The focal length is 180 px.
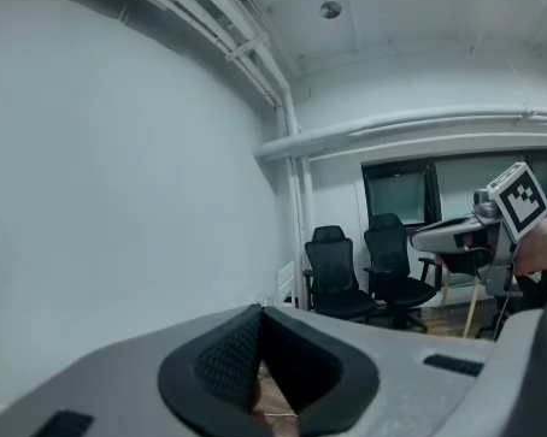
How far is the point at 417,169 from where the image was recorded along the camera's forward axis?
6.569 feet

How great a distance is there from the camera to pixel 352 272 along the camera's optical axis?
177.5cm

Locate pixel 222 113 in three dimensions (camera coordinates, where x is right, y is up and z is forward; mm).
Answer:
(-494, 1041, 1607)

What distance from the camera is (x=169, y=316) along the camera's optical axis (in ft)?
2.976

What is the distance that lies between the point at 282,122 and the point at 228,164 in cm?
104.9

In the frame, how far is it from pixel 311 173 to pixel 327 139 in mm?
593

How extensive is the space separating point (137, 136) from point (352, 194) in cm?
217.2

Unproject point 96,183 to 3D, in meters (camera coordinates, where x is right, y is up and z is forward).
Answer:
(-0.842, 0.172, 0.642)

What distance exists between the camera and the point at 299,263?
2.199 meters

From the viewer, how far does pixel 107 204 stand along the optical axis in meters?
0.689

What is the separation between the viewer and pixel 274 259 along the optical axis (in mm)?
2224

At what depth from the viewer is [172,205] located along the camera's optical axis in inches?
41.31

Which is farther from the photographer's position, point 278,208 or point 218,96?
point 278,208

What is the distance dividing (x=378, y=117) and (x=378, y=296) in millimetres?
1767

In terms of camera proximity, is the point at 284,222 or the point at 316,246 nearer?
the point at 316,246

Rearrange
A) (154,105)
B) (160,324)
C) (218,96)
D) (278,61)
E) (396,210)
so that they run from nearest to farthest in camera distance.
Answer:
(160,324), (154,105), (218,96), (278,61), (396,210)

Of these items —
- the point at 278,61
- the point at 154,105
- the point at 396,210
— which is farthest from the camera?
the point at 396,210

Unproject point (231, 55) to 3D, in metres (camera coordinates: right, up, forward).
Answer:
(-0.358, 1.497, 1.310)

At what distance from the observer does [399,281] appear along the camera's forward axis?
1.679 m

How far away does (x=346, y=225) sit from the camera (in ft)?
7.044

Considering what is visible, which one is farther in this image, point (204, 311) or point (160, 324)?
point (204, 311)

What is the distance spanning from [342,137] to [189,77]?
1.570 metres

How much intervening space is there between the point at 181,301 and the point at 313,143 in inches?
74.34
